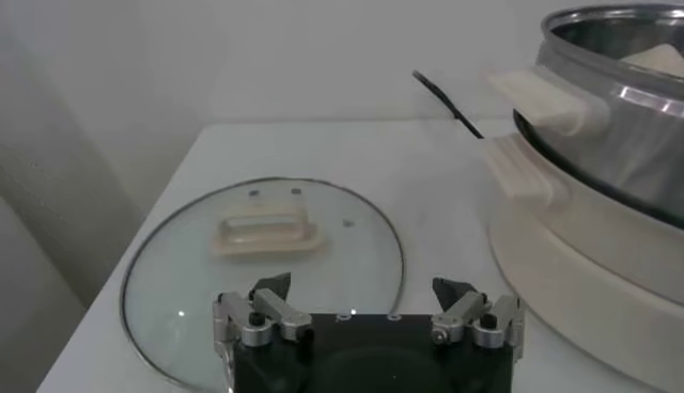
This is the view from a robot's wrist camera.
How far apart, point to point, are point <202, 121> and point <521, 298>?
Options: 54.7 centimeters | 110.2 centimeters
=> 54.7 centimeters
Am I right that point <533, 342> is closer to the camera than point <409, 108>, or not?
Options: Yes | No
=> Yes
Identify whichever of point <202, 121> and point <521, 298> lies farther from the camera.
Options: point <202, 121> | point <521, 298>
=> point <202, 121>
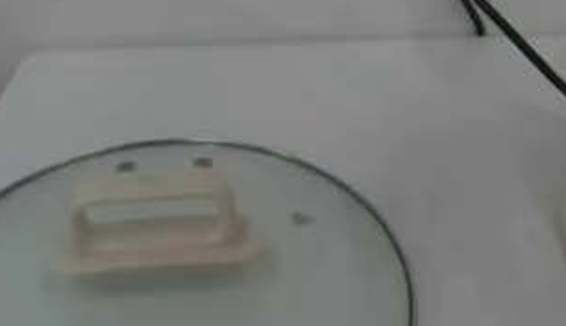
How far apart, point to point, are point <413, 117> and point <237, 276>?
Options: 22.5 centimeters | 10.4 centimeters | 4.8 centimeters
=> 22.5 centimeters
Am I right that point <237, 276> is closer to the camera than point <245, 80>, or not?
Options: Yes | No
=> Yes
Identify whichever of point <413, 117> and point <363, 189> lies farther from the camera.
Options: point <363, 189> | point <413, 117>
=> point <413, 117>
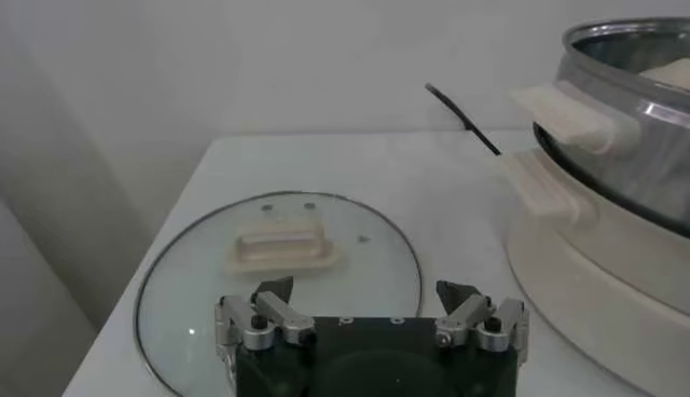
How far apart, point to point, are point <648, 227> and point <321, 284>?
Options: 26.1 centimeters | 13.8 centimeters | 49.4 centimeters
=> 26.1 centimeters
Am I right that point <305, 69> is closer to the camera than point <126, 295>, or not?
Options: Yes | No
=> No
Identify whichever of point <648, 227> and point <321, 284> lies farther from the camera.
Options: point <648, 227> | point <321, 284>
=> point <321, 284>
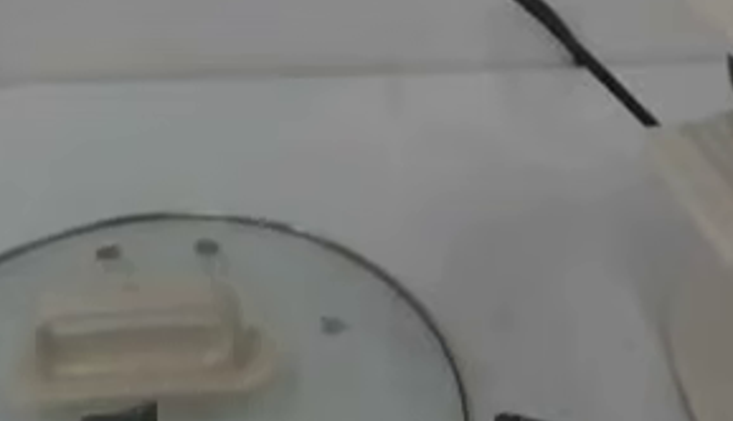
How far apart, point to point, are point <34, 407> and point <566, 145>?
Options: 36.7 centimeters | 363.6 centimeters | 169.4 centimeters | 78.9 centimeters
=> 36.7 centimeters
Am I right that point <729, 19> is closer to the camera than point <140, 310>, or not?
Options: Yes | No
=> Yes
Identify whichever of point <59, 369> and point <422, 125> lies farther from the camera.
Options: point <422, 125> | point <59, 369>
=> point <422, 125>
